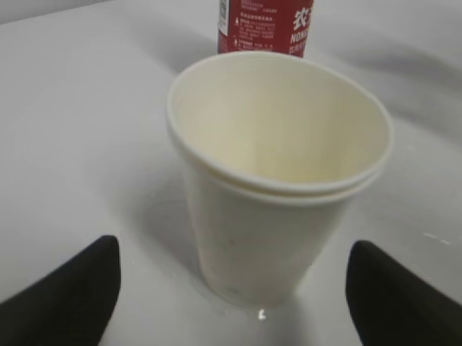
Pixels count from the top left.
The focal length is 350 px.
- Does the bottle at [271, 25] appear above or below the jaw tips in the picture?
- Above
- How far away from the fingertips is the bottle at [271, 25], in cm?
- 15.0 centimeters
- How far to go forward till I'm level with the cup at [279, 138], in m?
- 0.051 meters
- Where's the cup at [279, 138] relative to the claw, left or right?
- Right
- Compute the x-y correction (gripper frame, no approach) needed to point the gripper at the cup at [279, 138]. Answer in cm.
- Right 1.9 centimeters, up 2.5 centimeters
